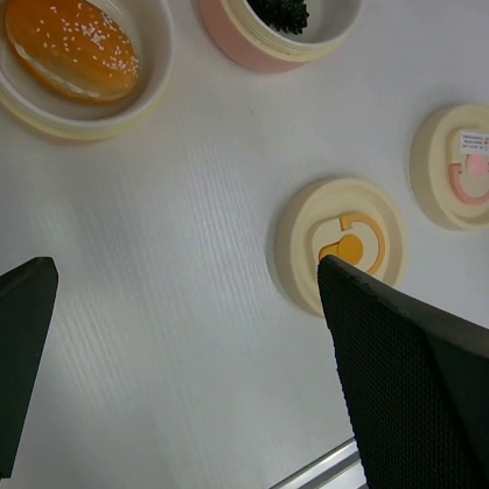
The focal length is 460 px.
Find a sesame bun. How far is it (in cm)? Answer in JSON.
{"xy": [63, 39], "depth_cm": 24.5}
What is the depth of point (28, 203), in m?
0.292
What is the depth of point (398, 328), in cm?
9.2
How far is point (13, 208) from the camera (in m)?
0.289
